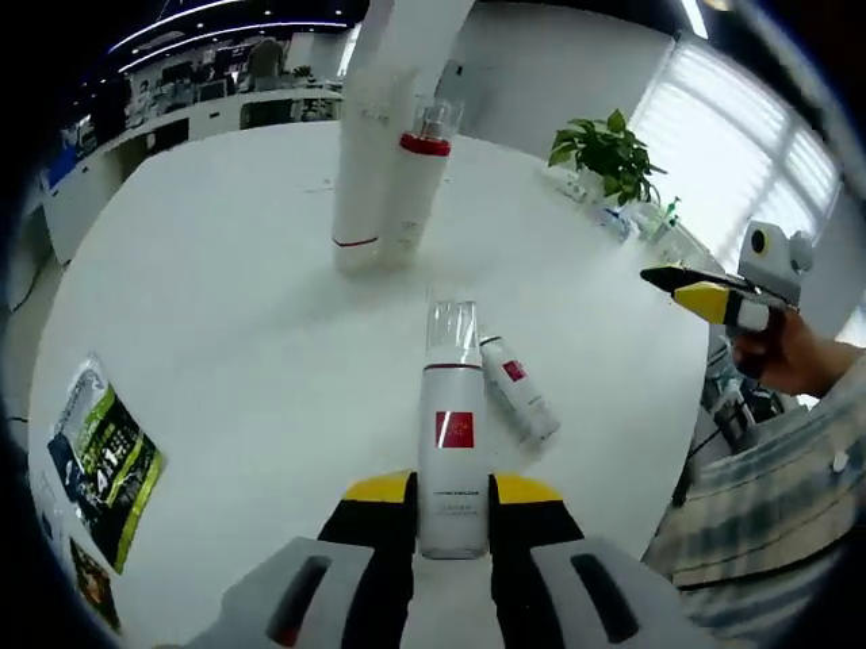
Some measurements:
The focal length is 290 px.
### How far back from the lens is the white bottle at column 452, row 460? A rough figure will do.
10 centimeters

